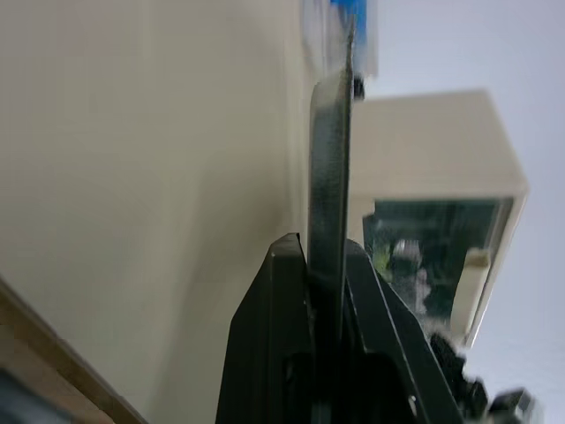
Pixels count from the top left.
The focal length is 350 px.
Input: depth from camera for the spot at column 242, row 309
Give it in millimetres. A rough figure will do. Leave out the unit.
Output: 66
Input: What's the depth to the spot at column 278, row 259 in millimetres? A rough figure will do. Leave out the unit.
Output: 73
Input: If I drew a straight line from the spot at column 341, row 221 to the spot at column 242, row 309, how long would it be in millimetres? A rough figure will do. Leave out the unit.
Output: 25
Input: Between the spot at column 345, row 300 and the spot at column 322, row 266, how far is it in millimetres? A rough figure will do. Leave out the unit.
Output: 8
